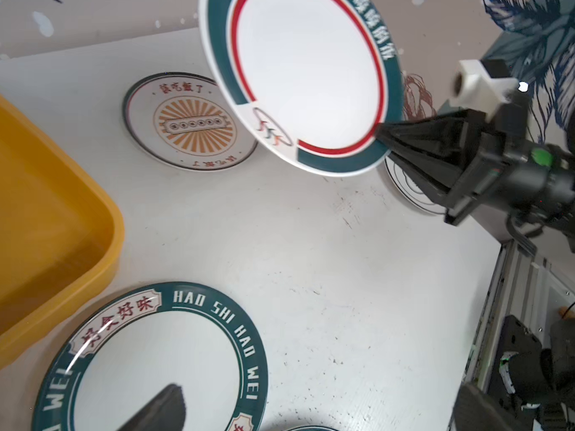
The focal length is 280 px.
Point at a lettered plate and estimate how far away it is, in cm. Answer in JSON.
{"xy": [181, 122], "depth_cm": 41.0}
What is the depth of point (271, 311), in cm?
33.8
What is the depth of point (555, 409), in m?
0.420
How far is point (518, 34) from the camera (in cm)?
44.9
